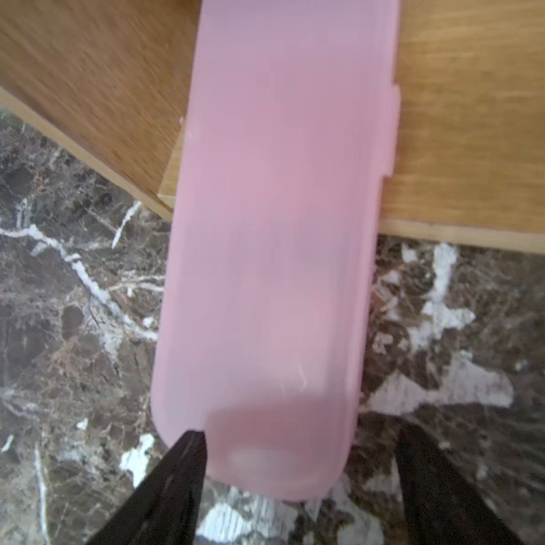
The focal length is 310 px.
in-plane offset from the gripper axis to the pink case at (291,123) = left: 2 millimeters, up: 84 millimeters
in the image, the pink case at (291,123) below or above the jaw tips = above
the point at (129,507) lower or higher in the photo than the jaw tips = lower
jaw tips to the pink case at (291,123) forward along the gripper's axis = 53 millimeters
